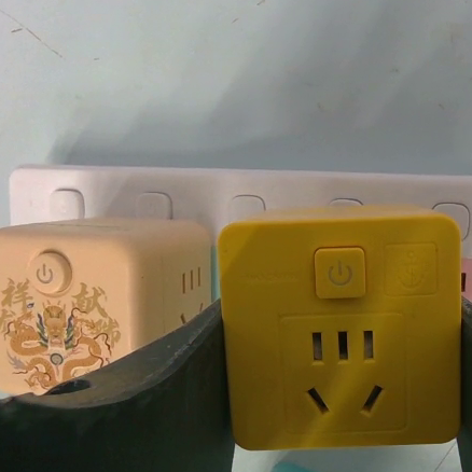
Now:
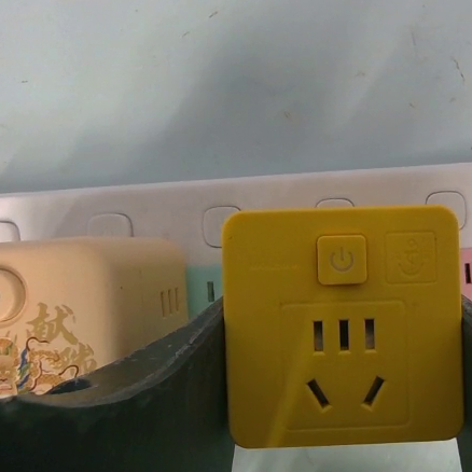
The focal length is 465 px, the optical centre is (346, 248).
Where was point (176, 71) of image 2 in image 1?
[223, 57]
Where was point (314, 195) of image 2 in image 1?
[328, 194]
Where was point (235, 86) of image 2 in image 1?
[275, 75]
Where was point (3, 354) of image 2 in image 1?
[56, 317]
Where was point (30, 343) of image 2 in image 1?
[74, 312]
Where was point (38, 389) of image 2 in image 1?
[79, 347]
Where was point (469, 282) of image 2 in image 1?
[463, 291]
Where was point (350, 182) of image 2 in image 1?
[363, 185]
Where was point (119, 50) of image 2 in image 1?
[175, 34]
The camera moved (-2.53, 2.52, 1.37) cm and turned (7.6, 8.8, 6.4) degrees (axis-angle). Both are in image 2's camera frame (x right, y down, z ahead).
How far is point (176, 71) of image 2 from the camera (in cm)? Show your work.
Same point in image 1: (223, 57)
Lens distortion: small
Corrected for the turn = (223, 57) rotated by (-7.6, -8.8, -6.4) degrees = (132, 136)
Parallax in y = 136 − 71 = 65 px
Pixels from centre = 136 − 248 = -112 px
Depth = (focal length × move down − pixels from centre × move ahead) ÷ parallax = (465 × 2.52 − (-112) × 1.37) ÷ 65 = (1171.8 − (-153.44)) ÷ 65 = 1325.24 ÷ 65 = 20.4 cm
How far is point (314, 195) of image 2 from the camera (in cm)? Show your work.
Same point in image 1: (328, 194)
Lens distortion: small
Corrected for the turn = (328, 194) rotated by (-7.6, -8.8, -6.4) degrees = (253, 262)
Parallax in y = 262 − 195 = 67 px
Pixels from centre = 262 − 248 = 14 px
Depth = (focal length × move down − pixels from centre × move ahead) ÷ parallax = (465 × 2.52 − 14 × 1.37) ÷ 67 = (1171.8 − 19.18) ÷ 67 = 1152.62 ÷ 67 = 17.2 cm
